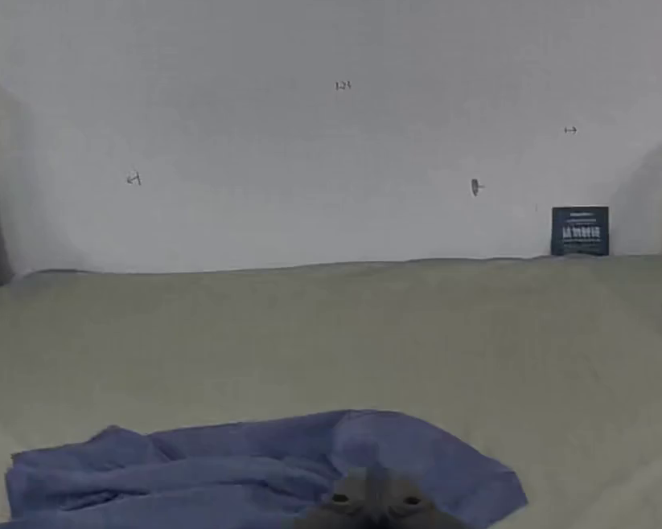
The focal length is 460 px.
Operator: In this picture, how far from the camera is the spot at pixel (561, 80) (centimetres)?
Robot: Depth: 105.0 centimetres.
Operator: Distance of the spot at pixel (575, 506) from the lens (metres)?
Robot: Maybe 0.354 metres.
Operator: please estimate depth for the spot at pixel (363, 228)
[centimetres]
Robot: It's 123.4 centimetres away.
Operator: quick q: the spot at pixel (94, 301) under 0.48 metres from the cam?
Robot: nope
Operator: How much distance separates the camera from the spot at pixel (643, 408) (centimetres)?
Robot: Maybe 46.2 centimetres.
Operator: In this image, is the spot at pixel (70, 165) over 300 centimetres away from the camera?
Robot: nope
